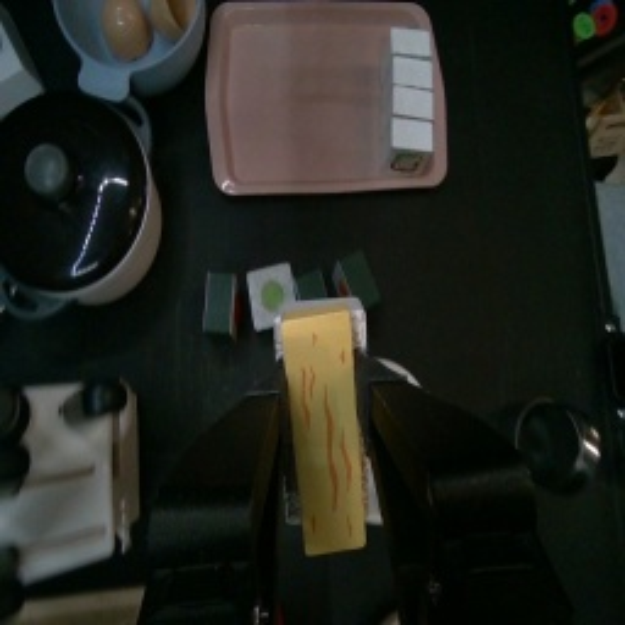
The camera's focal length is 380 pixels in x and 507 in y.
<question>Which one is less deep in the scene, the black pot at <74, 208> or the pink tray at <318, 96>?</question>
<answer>the black pot</answer>
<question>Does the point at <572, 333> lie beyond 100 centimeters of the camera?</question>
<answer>No.</answer>
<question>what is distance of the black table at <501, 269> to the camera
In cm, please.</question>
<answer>42.4 centimeters.</answer>
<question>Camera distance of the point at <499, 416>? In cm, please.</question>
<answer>It's about 40.1 centimeters away.</answer>
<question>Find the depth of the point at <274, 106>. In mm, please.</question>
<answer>Depth: 422 millimeters.</answer>
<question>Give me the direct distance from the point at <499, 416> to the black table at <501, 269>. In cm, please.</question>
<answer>Just about 12.1 centimeters.</answer>
